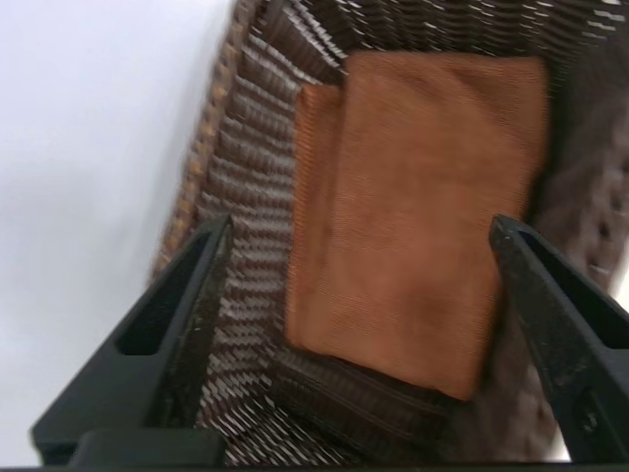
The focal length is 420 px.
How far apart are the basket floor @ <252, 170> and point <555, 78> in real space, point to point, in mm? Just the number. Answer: 168
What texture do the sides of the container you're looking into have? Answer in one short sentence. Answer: The sides have a woven, wicker-like texture.
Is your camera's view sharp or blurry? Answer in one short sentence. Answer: The view is somewhat blurry.
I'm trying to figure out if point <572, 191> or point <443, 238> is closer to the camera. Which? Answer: point <572, 191>
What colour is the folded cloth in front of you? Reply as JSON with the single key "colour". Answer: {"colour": "brown"}
